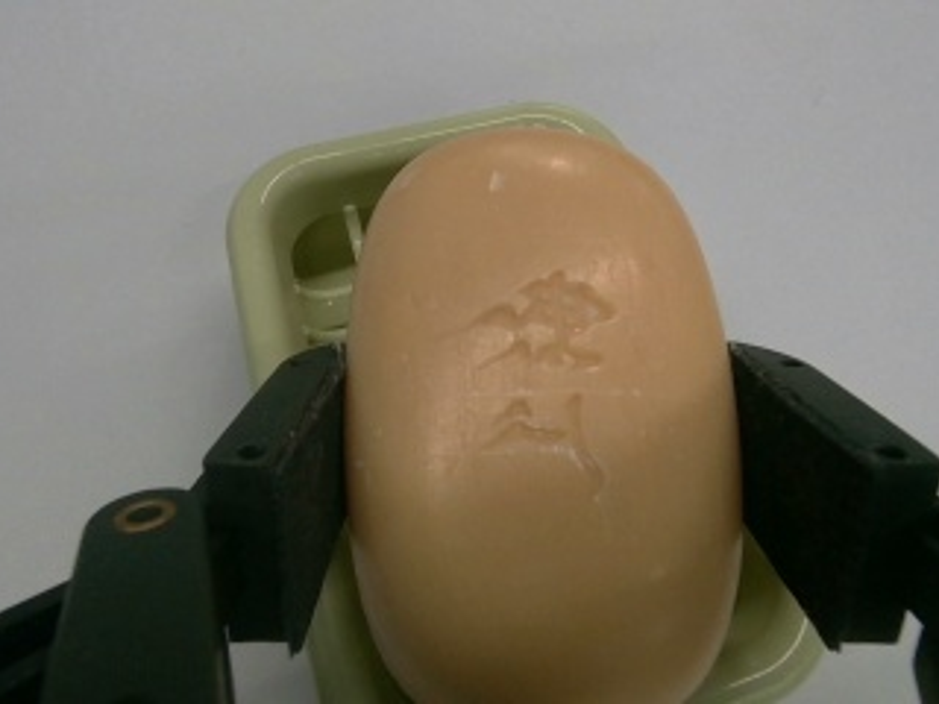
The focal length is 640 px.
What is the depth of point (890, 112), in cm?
18.7
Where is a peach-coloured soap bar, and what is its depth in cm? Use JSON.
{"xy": [544, 491], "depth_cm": 7.4}
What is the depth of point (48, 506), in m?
0.133
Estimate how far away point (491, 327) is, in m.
0.079
